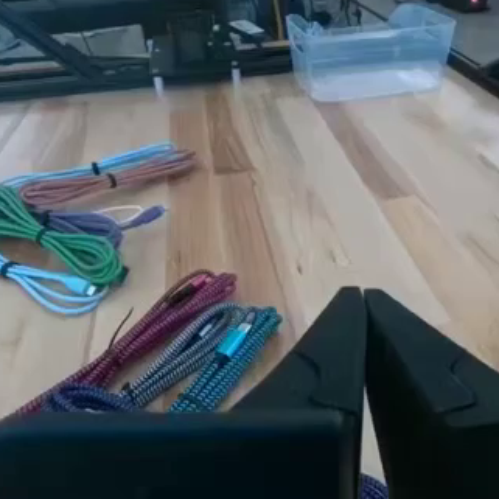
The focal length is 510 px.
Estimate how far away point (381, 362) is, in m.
0.084
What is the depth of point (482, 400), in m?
0.060
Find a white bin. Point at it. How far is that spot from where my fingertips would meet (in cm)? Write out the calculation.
Where the fingertips would meet: at (362, 308), depth: about 10.9 cm
White bin: at (370, 61), depth: about 61.8 cm
Ahead = object depth - fingertip depth = 61.8 - 10.9 = 50.9 cm
Right of the fingertips: about 5.9 cm
Down from the fingertips: about -21.6 cm
Distance = sqrt(ahead^2 + right^2 + down^2) = sqrt(50.9^2 + 5.9^2 + (-21.6)^2) = 55.6 cm
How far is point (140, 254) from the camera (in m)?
0.379
